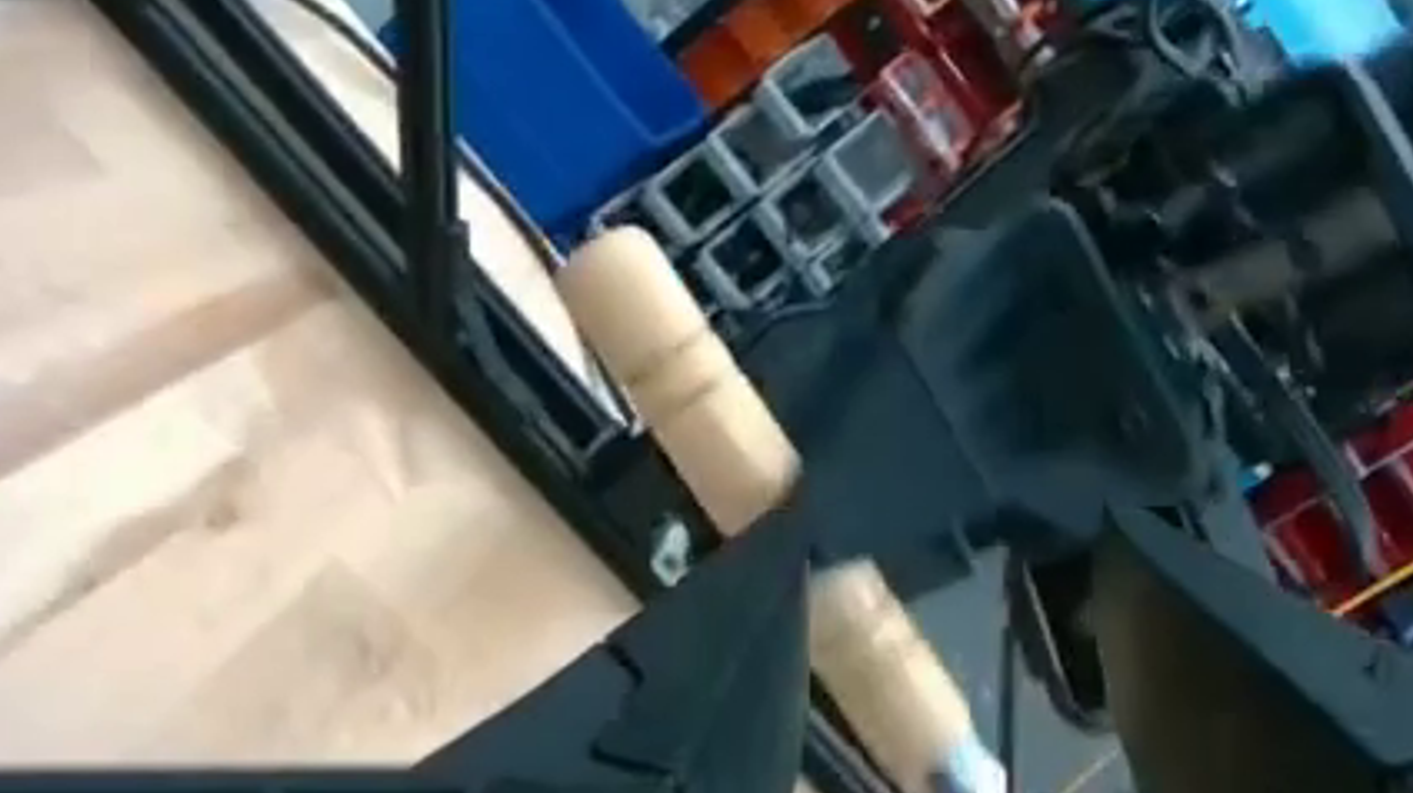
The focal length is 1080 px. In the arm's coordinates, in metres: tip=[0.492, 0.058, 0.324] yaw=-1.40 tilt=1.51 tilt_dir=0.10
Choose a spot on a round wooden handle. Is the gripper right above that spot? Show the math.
Round wooden handle: at (708, 414)
Where the gripper would land: below the picture
Offset right in the picture ~ -0.011 m
Offset up in the picture ~ 0.051 m
Picture right, in the arm's axes = (cos(yaw), sin(yaw)) = (cos(-1.40), sin(-1.40)) = (0.170, -0.985)
Picture up, in the arm's axes = (-sin(yaw), cos(yaw)) = (0.985, 0.170)
Move = offset right * picture right + offset up * picture up = -0.011 * (0.170, -0.985) + 0.051 * (0.985, 0.170) = (0.048, 0.020) m
Target = tip + move = (0.492, 0.058) + (0.048, 0.020) = (0.540, 0.078) m
Distance to move = sqrt(0.048**2 + 0.020**2) = 0.052 m
Lined up (within 0.02 m)? 0.052 >= 0.02, so no
